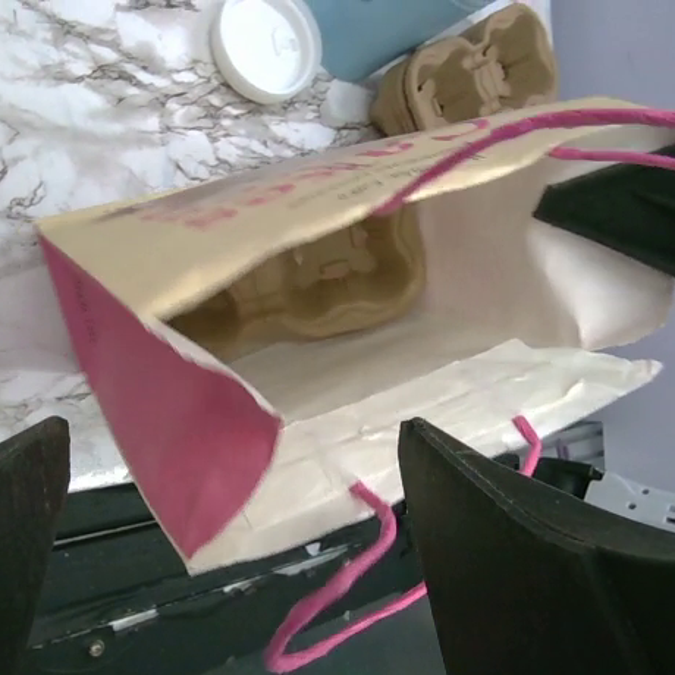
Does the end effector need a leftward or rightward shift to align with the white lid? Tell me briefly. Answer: That's right.
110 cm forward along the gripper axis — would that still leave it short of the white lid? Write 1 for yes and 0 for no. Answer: 0
